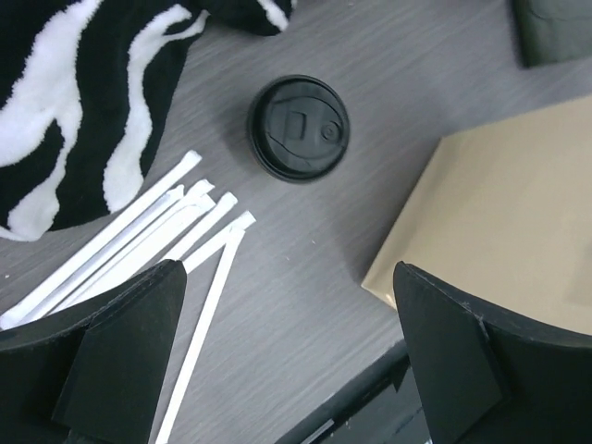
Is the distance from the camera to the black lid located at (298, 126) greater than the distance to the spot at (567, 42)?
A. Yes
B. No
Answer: B.
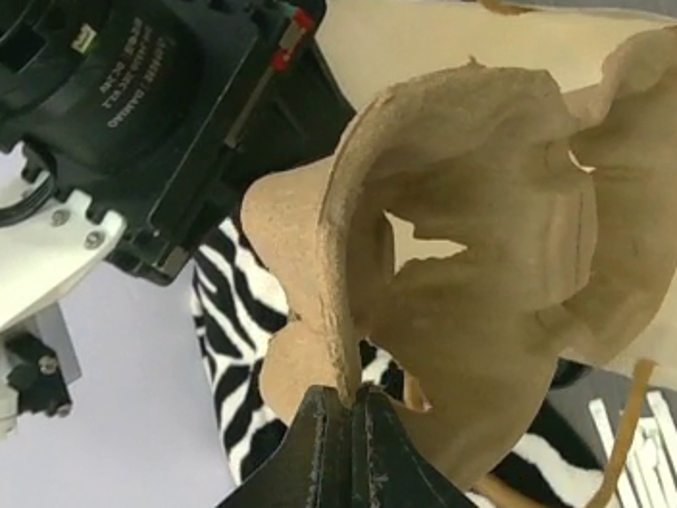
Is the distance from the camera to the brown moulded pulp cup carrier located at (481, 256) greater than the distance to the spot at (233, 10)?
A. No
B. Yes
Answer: A.
